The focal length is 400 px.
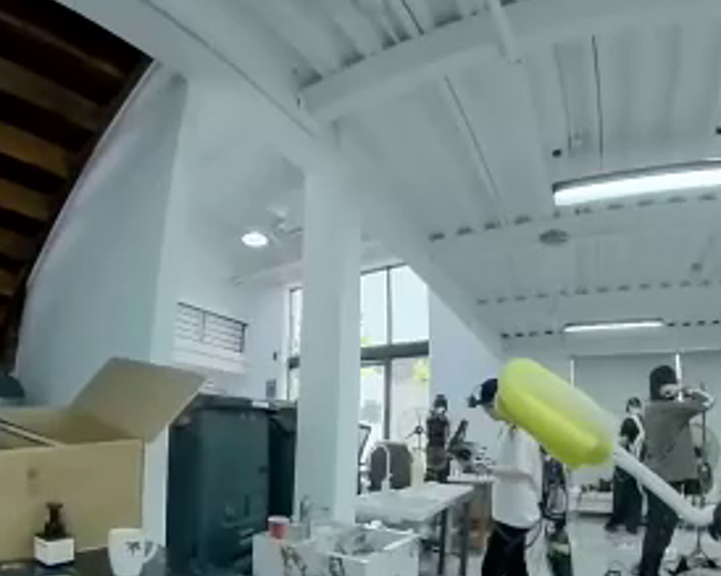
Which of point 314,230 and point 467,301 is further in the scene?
point 467,301

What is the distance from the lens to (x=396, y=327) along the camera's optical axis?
16.105ft

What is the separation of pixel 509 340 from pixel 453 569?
10.864ft

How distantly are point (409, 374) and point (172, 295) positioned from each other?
146.61 inches

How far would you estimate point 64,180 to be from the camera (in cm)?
166.5

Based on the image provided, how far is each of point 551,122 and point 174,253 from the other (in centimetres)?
212.1

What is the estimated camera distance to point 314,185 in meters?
2.284

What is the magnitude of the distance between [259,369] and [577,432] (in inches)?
169.46

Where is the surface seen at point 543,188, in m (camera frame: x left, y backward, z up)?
(-1.306, -2.915, 0.750)

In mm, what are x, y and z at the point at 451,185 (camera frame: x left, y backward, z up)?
(-642, -2939, 732)

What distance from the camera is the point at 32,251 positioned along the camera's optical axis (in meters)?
1.770

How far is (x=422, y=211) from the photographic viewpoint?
327.8cm

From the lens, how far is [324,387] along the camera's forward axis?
179.6 centimetres

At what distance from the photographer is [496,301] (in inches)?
199.37

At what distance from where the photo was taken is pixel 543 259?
3940 mm

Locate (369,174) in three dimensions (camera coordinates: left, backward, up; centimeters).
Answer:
(-6.5, -256.3, 70.2)

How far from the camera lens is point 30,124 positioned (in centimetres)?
147.0

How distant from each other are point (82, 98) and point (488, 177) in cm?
242.2

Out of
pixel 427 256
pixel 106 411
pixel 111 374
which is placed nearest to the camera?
pixel 106 411

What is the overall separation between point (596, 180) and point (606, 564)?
326.6 cm

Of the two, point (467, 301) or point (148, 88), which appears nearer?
point (148, 88)

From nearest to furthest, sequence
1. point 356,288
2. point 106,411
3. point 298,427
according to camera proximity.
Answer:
point 106,411
point 298,427
point 356,288

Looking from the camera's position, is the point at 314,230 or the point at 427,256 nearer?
the point at 314,230
